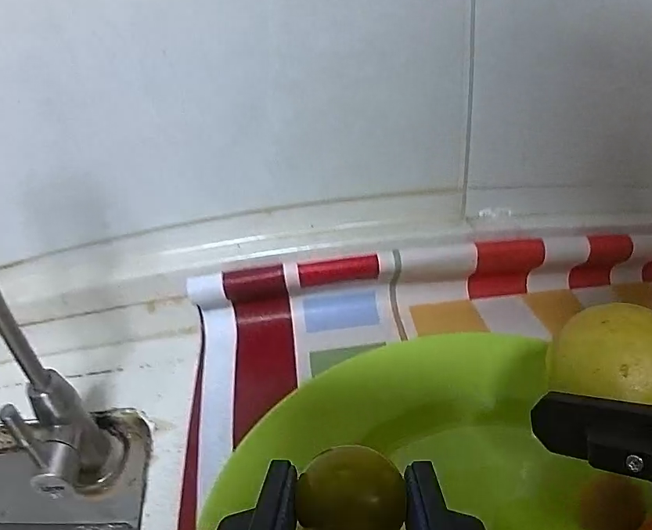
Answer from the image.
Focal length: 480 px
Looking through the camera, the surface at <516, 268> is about 26.4 cm away.
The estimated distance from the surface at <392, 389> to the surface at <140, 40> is 20.2 cm.
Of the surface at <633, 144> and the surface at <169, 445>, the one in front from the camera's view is the surface at <169, 445>.
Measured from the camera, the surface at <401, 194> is 26.3 cm away.
